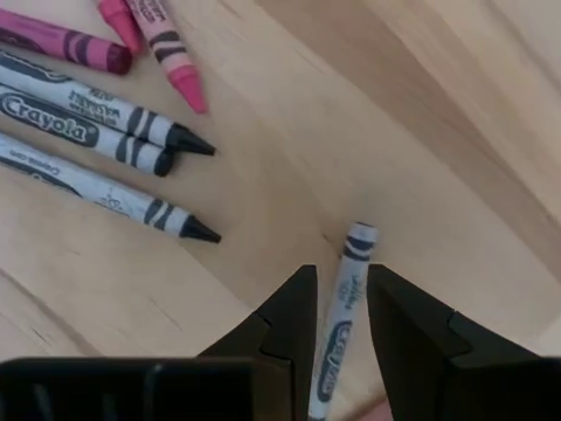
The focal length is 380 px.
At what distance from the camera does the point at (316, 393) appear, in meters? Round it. 0.12
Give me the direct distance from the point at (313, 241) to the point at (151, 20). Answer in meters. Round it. 0.08
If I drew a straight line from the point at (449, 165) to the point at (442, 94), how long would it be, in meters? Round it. 0.02
